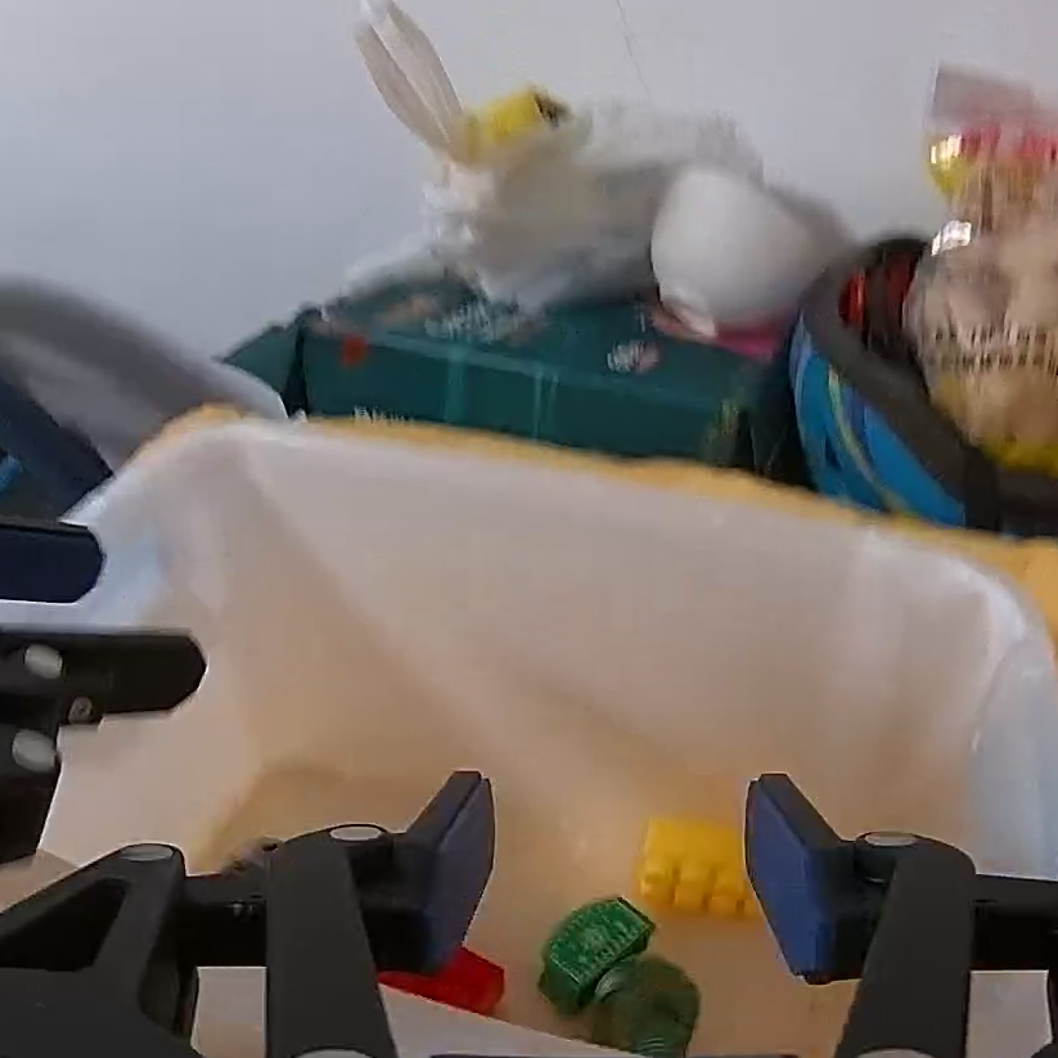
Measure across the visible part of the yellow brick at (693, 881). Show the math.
Physical size ≈ 3.4 cm
Endpoints: (692, 918), (697, 819)
Apparent size = √((697 - 692)² + (918 - 819)²) = 99 px
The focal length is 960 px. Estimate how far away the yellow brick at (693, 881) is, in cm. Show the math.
Distance = focal length × physical size / apparent size = 960 × 3.4 / 99 = 33.0 cm
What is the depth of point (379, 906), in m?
0.09
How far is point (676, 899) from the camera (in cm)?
30.5
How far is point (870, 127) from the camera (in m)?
0.51
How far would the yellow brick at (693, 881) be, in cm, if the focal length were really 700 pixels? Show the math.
Distance = focal length × physical size / apparent size = 700 × 3.4 / 99 = 24.0 cm
